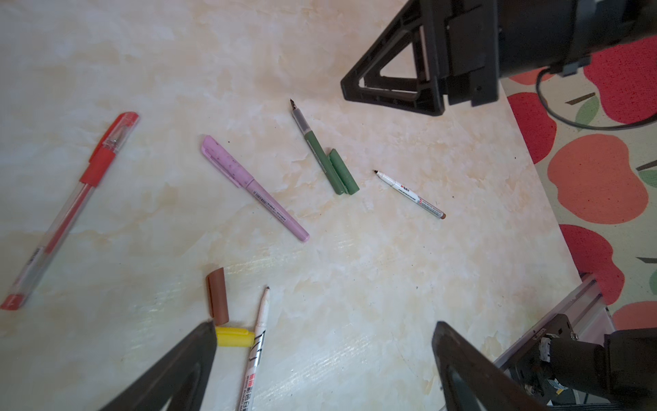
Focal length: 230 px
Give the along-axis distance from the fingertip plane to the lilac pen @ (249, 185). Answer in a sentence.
The remaining forward travel before the fingers are even with the lilac pen @ (249, 185) is 15.0 cm.
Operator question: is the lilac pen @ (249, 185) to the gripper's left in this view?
yes
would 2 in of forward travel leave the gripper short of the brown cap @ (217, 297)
yes
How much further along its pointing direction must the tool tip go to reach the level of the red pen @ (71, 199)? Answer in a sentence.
The axial distance from the jaws to the red pen @ (71, 199) is 9.7 cm.
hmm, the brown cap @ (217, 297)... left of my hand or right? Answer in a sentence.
With respect to the fingers, the brown cap @ (217, 297) is located on the left.
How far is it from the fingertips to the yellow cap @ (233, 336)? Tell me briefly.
The yellow cap @ (233, 336) sits 13.0 cm from the gripper's fingertips.
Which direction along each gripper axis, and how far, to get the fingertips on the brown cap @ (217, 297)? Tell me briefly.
Move 8.7 cm left, 6.6 cm down and 7.8 cm forward.
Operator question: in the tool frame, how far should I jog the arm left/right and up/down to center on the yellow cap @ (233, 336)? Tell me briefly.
You'd move 7.2 cm left and 8.9 cm down.
